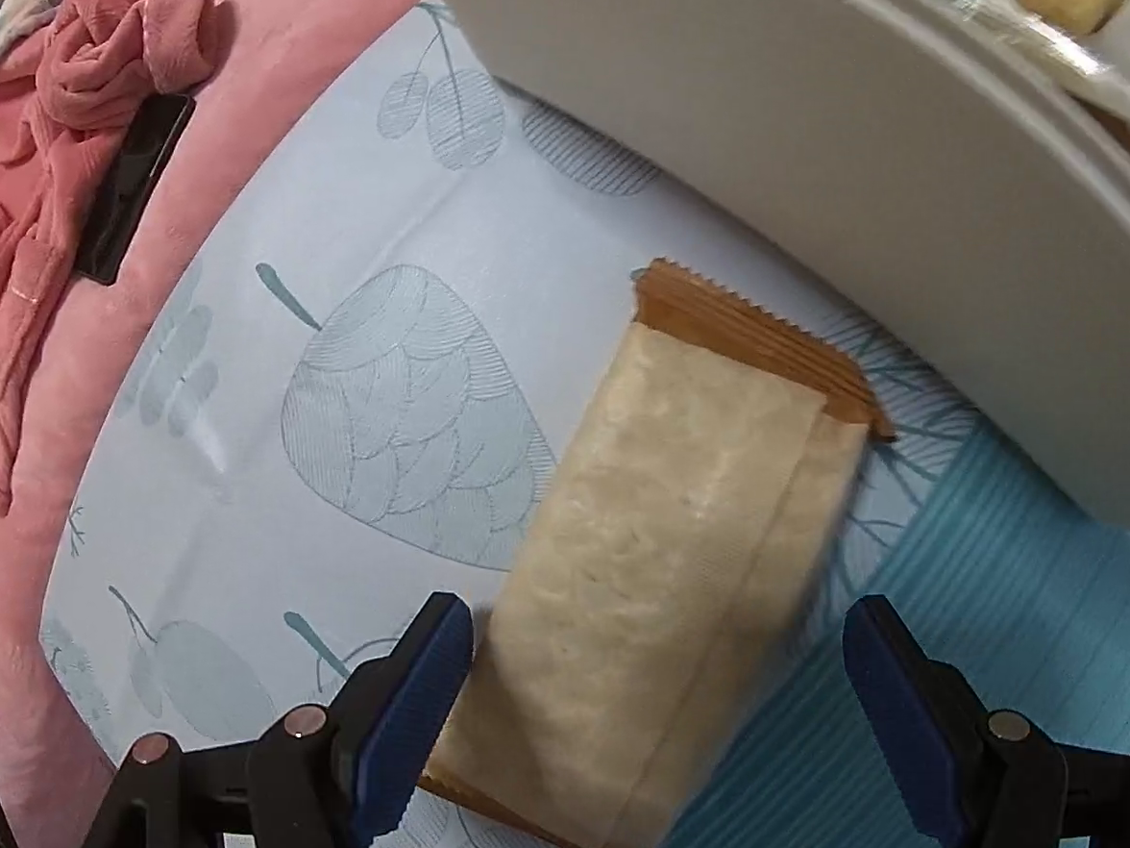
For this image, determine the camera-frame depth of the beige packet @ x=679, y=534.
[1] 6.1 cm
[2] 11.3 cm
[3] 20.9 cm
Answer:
[2]
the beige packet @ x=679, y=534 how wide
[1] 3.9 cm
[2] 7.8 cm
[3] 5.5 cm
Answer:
[3]
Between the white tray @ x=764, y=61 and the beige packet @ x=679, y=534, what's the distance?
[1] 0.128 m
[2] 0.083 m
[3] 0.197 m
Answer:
[2]
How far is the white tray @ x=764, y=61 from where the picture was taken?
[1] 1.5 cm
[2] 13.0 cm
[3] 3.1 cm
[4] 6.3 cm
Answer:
[4]
